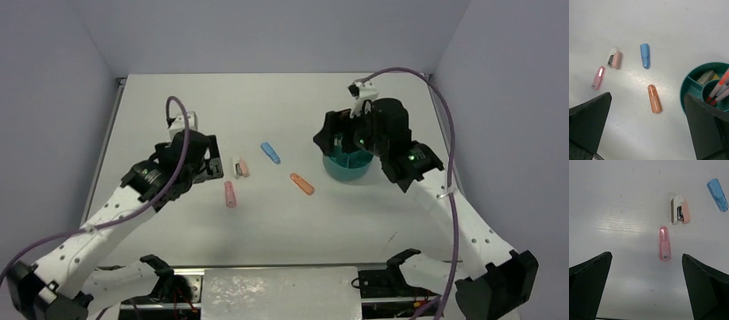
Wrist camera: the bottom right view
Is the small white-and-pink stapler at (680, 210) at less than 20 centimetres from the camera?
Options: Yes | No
No
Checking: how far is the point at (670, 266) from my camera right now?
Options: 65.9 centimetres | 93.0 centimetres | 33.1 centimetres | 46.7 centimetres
33.1 centimetres
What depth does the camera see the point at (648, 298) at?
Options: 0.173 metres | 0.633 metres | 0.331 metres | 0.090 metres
0.331 metres
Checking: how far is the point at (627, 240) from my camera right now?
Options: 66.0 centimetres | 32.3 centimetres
32.3 centimetres
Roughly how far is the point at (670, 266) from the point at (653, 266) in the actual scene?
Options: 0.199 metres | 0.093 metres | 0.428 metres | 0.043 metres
0.043 metres
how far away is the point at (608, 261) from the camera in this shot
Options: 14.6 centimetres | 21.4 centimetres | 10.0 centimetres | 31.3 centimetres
14.6 centimetres
